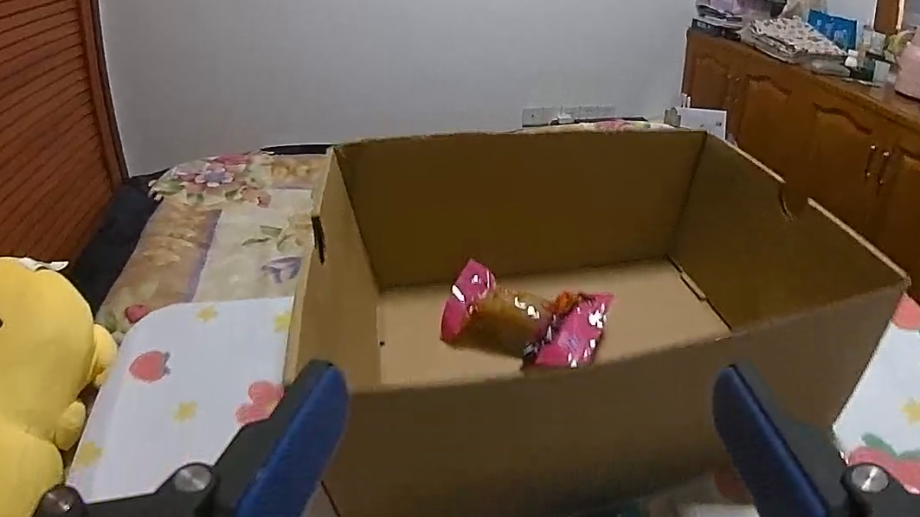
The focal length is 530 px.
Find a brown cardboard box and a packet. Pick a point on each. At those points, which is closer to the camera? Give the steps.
Brown cardboard box: at (458, 441), depth: about 19.0 cm
Packet: at (559, 335), depth: about 33.9 cm
Comparison: 19.0 < 33.9
Closer to the camera: brown cardboard box
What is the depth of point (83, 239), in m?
0.758
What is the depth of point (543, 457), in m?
0.211
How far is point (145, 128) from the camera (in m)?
1.743
